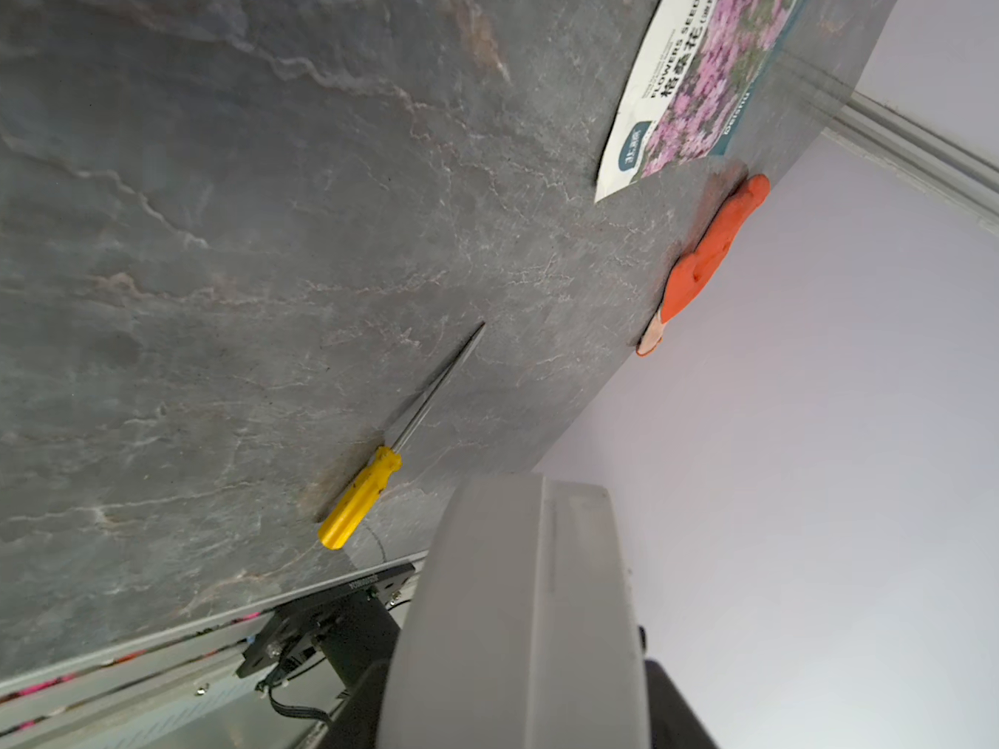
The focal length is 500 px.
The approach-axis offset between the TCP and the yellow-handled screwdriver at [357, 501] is 18.2 cm.
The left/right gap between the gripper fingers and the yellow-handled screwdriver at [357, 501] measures 8.8 cm left.
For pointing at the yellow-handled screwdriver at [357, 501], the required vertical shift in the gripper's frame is down.
